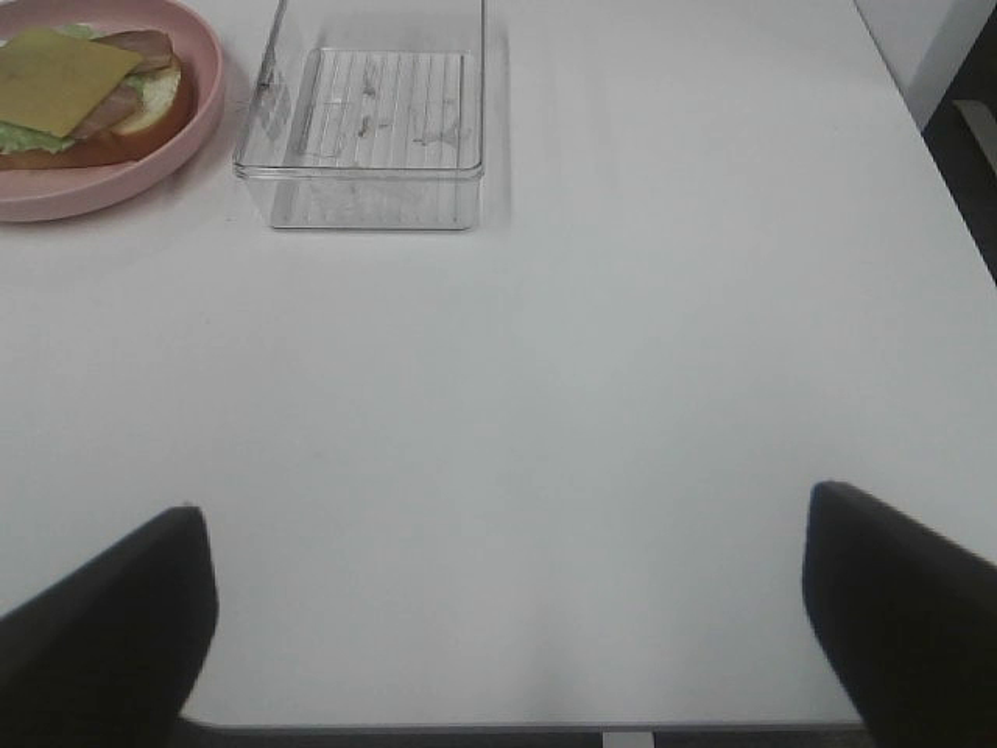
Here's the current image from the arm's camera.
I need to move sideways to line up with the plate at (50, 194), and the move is 234 mm to the left.
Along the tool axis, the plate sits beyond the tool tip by 328 mm.
